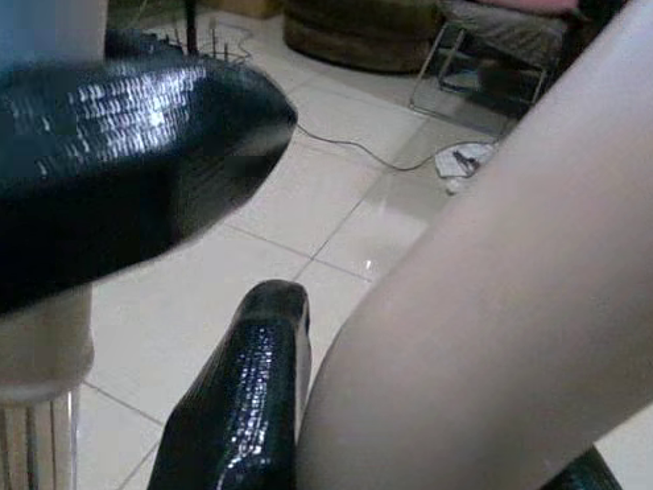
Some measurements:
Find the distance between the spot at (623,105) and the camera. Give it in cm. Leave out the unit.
5.5
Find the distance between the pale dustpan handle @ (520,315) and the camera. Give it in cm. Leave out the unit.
5.6
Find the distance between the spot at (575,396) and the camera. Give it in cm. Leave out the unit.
5.7
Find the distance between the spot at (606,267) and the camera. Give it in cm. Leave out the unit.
5.4
